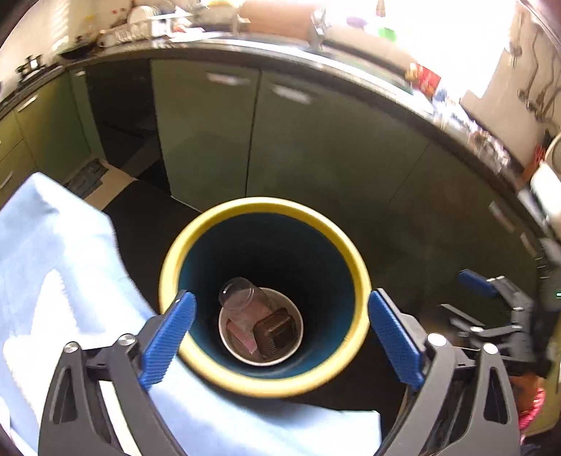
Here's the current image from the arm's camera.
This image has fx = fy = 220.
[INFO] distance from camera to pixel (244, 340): 33 centimetres
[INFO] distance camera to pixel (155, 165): 86 centimetres
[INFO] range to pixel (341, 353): 20 centimetres
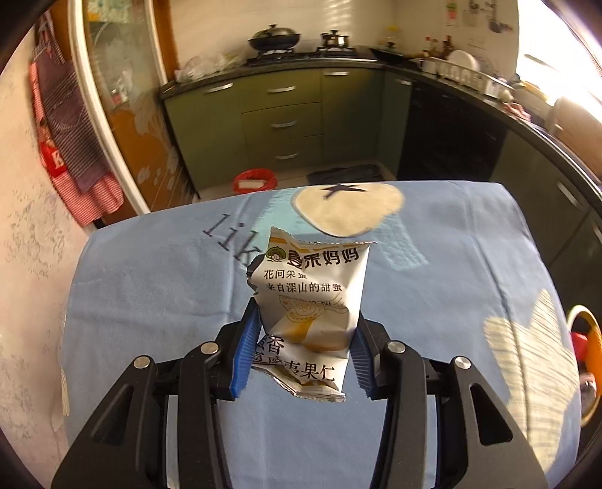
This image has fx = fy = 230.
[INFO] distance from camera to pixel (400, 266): 20 centimetres
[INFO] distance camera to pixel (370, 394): 6 centimetres
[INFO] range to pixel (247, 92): 102 centimetres
